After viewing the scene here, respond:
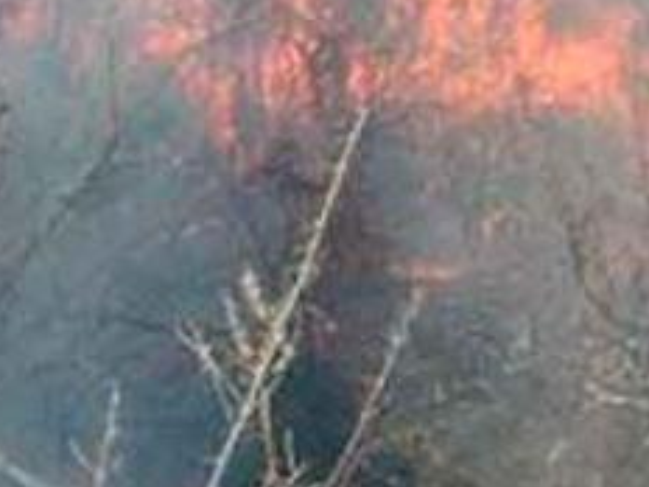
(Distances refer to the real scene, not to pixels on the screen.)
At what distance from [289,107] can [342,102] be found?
0.15m

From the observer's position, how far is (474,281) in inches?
505

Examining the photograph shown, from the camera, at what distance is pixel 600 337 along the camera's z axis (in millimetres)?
12016

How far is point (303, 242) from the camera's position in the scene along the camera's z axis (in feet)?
37.5

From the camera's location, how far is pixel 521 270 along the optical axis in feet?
42.2

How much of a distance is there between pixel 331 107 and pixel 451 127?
2.47 feet

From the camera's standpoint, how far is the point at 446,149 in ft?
43.9

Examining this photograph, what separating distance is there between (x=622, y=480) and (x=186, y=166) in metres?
1.93

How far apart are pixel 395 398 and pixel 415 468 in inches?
20.5

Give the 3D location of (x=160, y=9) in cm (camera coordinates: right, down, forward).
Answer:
(-46, -66, 1379)

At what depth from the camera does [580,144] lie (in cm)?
1354

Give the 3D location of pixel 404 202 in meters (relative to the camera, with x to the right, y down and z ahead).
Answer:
(0.21, -0.11, 13.16)

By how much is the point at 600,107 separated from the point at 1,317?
326 cm

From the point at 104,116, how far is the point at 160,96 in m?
0.62

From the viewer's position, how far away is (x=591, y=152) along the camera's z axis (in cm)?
1345

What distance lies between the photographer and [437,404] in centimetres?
1173

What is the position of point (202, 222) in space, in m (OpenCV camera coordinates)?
(-0.31, -0.05, 12.37)

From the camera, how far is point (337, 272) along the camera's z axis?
1230 centimetres
